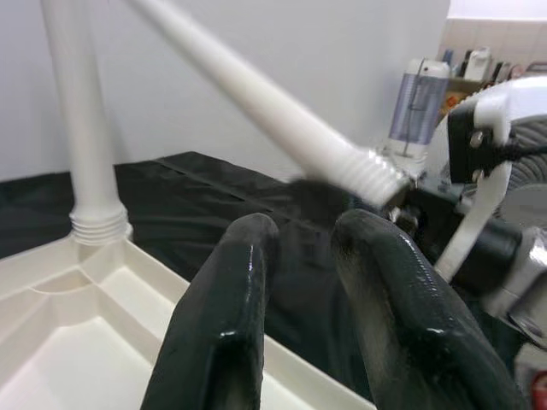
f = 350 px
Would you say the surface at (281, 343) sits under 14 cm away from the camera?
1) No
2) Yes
1)
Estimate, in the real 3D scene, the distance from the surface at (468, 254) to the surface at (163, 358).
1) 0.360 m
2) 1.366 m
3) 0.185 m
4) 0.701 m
3)
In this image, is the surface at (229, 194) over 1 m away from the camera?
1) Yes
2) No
2)
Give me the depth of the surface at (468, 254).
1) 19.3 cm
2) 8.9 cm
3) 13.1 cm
1)
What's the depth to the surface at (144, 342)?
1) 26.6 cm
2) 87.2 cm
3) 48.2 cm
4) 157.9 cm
1)
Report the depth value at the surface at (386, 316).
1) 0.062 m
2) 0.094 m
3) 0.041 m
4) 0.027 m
1)
